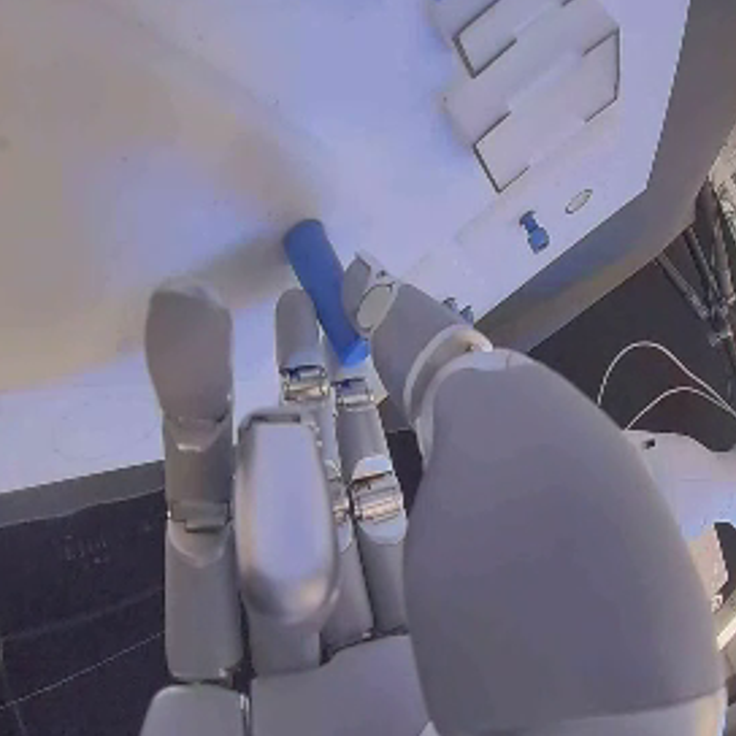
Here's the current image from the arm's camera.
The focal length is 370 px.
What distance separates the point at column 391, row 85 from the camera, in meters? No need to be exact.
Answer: 0.11 m.
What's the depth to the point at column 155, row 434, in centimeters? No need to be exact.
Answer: 22 cm.
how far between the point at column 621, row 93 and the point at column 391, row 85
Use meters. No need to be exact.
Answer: 0.14 m.
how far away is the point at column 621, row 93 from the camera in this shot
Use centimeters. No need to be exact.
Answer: 15 cm.
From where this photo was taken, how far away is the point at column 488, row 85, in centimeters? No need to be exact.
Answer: 11 cm.
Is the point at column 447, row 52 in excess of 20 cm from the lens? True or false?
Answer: False.
